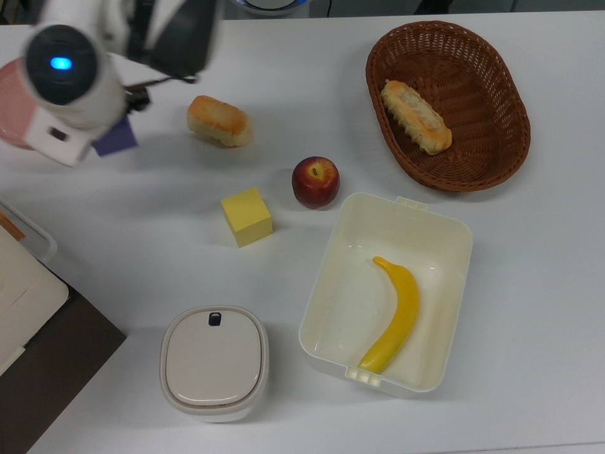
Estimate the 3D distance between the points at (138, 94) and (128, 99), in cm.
1.6
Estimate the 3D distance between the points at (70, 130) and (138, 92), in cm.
14.9
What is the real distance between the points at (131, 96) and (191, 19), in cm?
23.8
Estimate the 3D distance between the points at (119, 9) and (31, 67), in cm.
10.3
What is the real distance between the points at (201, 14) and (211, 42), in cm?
3.1
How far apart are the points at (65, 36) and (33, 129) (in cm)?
17.9
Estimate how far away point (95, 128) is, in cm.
64.9
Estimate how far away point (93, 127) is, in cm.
64.4
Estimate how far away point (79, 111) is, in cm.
54.0
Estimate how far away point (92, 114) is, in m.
0.566
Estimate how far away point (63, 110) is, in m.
0.532
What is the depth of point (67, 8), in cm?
51.9
